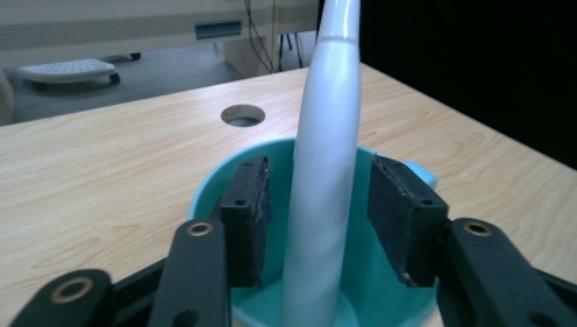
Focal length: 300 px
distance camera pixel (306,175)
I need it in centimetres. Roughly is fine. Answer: ~10 centimetres
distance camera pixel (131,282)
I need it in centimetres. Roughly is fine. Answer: ~6 centimetres
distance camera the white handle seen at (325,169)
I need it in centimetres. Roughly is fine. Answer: ~9 centimetres
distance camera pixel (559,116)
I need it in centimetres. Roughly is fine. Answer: ~59 centimetres
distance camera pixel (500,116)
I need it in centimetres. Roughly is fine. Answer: ~68 centimetres
